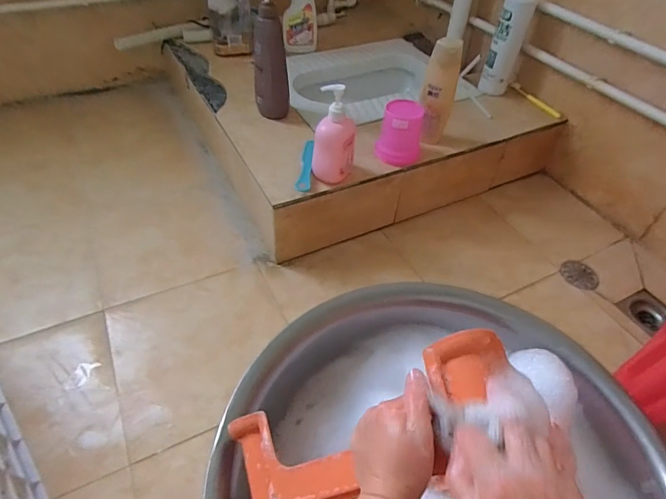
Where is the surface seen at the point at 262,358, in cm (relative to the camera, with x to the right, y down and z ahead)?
(-9.5, 14.6, 55.8)

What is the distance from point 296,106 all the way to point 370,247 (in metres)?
0.401

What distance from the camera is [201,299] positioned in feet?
2.701

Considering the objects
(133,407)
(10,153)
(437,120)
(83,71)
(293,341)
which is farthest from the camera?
(83,71)

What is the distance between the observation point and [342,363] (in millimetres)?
661

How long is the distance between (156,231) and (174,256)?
93 mm

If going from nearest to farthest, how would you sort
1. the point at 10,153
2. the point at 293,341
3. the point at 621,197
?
the point at 293,341 → the point at 621,197 → the point at 10,153

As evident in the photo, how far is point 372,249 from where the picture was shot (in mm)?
935

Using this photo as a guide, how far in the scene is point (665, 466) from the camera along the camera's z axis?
0.507 m

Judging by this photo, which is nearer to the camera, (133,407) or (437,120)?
(133,407)

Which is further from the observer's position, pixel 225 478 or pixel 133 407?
pixel 133 407

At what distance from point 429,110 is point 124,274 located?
2.352ft

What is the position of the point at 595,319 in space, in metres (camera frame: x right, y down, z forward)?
(0.528, 0.140, 0.832)

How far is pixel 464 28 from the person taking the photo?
117.6cm

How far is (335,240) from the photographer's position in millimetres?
929

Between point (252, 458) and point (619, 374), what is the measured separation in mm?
682

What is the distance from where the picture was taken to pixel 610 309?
849mm

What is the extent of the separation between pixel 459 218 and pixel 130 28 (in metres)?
1.152

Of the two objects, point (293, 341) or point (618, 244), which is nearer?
point (293, 341)

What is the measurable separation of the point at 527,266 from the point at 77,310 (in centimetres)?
93.3

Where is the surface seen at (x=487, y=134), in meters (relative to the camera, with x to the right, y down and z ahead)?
(0.382, -0.284, 1.030)

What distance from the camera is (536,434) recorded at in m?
0.305

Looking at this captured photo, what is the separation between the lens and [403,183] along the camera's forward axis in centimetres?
91.4
